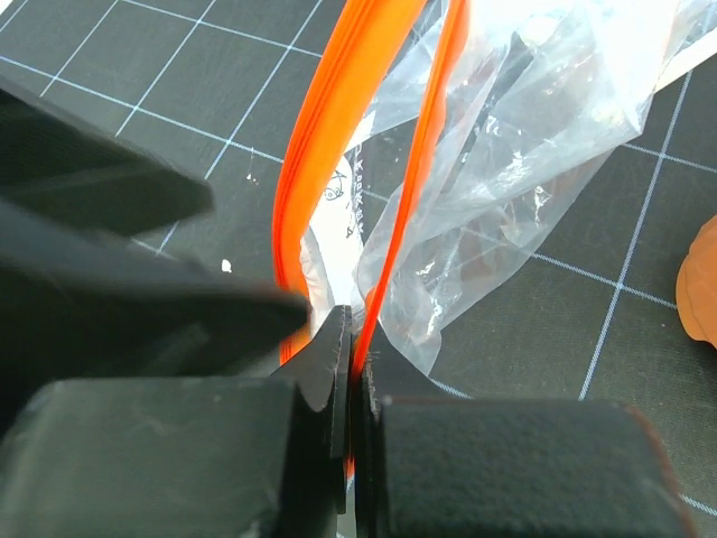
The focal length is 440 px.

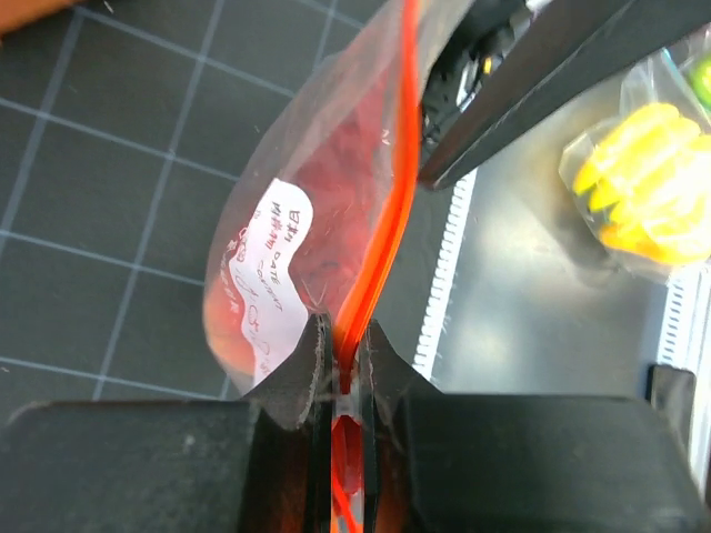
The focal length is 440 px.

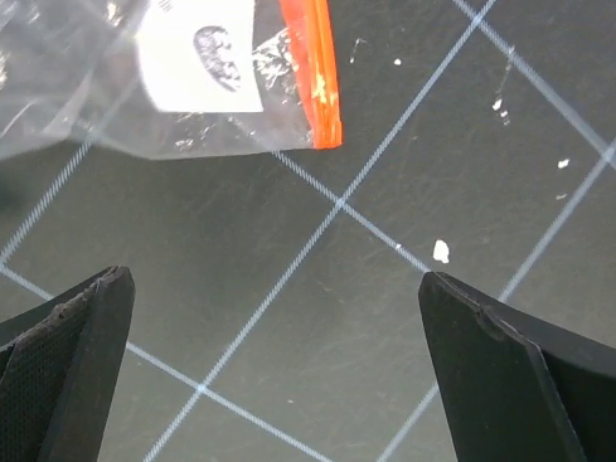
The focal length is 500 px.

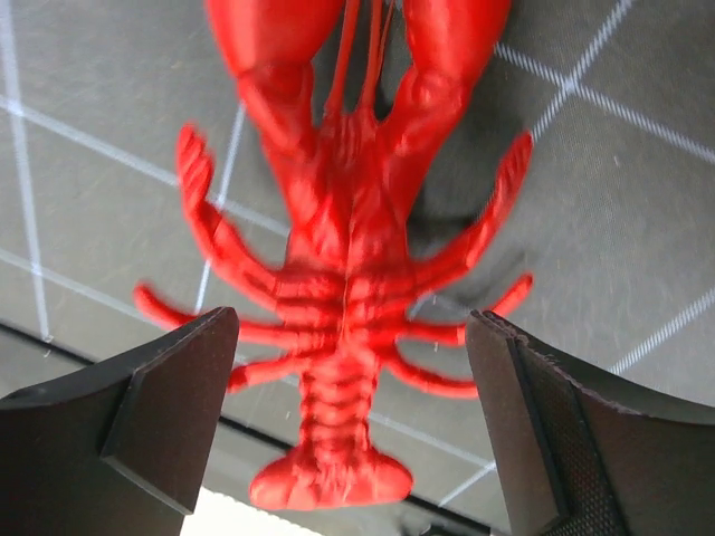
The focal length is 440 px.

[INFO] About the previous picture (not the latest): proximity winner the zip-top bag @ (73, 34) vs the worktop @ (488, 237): the zip-top bag
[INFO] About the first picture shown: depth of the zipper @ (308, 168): 10 cm
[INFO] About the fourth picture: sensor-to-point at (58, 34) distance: 18 cm
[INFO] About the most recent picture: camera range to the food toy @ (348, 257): 16 cm
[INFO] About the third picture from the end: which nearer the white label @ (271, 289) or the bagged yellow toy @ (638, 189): the white label
